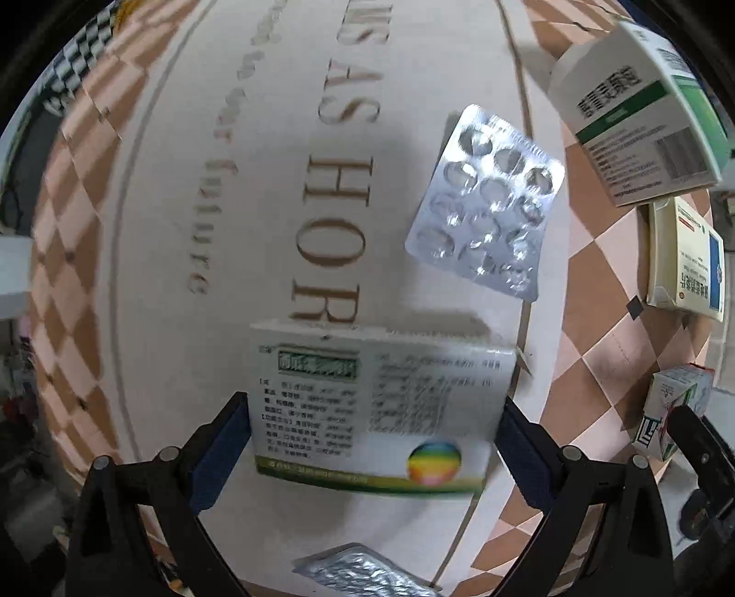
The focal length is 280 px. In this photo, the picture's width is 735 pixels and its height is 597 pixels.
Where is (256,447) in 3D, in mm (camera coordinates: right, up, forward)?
(-44, -53, 92)

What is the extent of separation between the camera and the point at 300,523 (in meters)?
0.12

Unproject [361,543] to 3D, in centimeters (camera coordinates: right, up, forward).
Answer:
(-0.5, -13.5, 12.0)

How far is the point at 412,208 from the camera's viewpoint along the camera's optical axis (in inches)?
4.05

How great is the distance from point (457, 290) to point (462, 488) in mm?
78

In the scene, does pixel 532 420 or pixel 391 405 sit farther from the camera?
pixel 532 420

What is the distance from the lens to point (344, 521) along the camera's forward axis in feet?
0.39

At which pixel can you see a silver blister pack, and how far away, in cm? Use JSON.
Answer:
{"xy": [487, 202], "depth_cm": 10.1}

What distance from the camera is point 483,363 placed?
8.6cm

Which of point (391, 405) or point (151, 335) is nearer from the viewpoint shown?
point (391, 405)

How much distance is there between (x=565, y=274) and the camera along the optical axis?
102mm

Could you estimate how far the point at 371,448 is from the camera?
8.9 cm

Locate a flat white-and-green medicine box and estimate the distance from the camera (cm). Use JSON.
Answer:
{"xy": [377, 404], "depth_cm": 8.8}

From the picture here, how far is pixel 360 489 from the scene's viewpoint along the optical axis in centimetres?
9.1

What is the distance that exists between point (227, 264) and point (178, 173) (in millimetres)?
61

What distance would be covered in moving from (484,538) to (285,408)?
5.82 inches

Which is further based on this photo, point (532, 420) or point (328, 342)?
point (532, 420)

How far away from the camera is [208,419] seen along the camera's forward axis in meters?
0.12

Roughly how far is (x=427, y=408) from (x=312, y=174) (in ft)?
0.32
